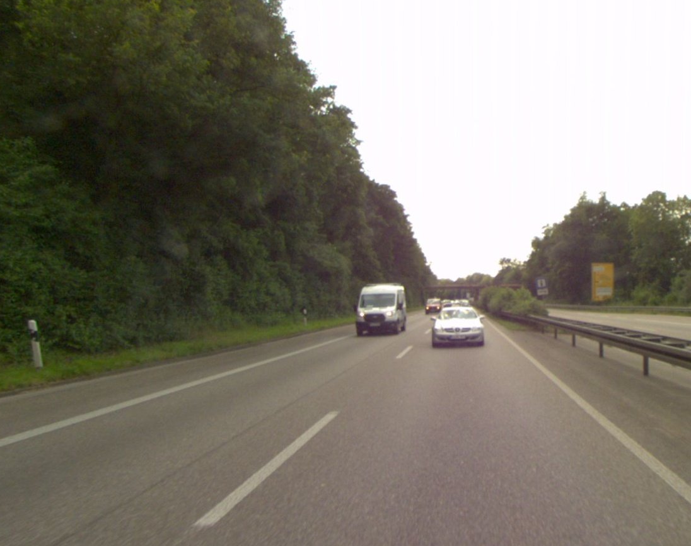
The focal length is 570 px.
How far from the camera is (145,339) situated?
21.1 meters

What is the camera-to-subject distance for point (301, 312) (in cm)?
4064

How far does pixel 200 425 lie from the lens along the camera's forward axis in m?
8.72

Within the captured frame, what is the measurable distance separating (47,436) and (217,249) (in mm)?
21546

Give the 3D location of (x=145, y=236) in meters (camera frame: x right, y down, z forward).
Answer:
(-7.58, -1.38, 25.40)

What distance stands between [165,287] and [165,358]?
23.1 ft

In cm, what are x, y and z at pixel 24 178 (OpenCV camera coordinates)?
(-819, -245, 1760)

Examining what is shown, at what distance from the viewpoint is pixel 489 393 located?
10.0m

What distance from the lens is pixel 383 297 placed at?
29040mm

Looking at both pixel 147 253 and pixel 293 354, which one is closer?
pixel 293 354

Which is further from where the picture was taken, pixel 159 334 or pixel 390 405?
pixel 159 334

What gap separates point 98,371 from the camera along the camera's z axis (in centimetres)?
1540

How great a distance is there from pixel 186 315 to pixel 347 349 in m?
8.86

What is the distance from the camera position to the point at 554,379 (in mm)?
11018

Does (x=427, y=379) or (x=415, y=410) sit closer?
(x=415, y=410)

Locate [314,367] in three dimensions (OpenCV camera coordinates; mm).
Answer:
(-626, 2520, 15538)

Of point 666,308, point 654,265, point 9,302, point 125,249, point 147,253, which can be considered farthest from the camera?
point 654,265

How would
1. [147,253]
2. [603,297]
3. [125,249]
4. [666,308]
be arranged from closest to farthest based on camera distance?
[125,249] → [147,253] → [666,308] → [603,297]

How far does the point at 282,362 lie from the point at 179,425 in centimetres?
853

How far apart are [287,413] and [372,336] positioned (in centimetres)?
1808

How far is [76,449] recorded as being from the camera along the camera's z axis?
25.4 ft

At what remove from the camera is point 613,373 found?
12.5m

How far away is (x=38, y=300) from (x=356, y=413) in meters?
11.8
